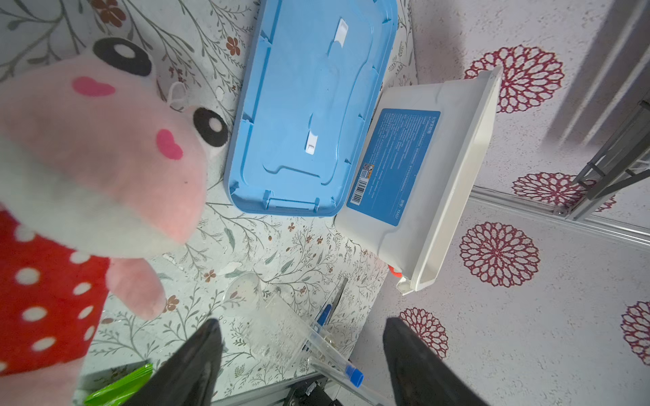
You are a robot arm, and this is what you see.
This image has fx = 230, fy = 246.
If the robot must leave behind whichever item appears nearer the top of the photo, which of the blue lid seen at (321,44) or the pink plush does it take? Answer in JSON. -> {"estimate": "the pink plush"}
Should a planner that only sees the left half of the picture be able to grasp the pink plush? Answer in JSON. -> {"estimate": "yes"}
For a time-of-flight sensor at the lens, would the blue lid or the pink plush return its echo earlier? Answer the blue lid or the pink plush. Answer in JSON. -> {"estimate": "the pink plush"}
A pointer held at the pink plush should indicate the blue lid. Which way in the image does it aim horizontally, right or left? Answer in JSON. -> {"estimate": "right"}
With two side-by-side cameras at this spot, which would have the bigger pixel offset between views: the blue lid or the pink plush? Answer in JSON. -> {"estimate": "the pink plush"}
